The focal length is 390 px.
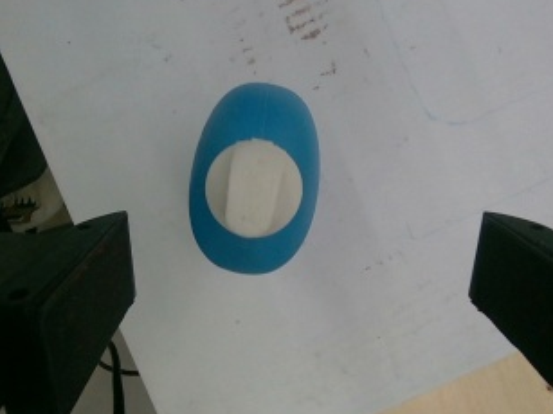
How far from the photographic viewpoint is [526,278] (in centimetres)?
8.1

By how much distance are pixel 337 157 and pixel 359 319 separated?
0.136 m

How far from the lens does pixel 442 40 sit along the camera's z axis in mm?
330

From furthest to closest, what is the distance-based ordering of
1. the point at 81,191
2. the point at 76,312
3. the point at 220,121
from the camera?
1. the point at 81,191
2. the point at 220,121
3. the point at 76,312

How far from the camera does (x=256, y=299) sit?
12.67 inches

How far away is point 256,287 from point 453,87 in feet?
0.767

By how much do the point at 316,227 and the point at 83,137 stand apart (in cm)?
20.3

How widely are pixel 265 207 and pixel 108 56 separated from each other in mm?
261

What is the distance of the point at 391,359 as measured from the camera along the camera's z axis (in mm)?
330

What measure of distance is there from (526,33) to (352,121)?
0.168 meters

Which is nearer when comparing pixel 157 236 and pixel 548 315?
pixel 548 315

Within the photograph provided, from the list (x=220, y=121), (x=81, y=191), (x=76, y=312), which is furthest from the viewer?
(x=81, y=191)

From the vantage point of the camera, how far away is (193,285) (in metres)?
0.318

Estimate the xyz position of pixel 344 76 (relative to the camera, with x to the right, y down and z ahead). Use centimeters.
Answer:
(5.6, -10.8, 32.5)

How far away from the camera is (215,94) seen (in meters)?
0.318

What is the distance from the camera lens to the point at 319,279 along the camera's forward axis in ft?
1.066

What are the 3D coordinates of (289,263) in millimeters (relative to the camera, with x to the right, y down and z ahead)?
(10, 47, 323)

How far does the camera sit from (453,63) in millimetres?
331

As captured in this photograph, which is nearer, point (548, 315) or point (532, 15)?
point (548, 315)

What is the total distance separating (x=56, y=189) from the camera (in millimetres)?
784

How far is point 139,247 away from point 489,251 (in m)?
0.276

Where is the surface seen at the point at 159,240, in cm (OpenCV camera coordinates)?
(-9.6, 2.7, 31.6)

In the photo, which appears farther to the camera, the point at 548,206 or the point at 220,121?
the point at 548,206
